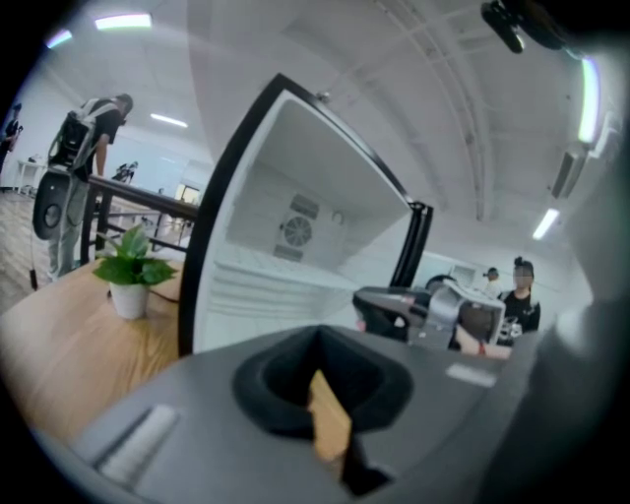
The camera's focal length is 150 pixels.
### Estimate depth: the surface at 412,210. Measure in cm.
33.8 cm

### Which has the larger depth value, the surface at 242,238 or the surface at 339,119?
the surface at 242,238

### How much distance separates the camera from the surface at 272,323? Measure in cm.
35.1 cm

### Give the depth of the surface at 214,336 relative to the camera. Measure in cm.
23.0 cm

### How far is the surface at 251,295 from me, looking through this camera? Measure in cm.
37.0 cm

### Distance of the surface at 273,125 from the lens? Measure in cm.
18.3 cm

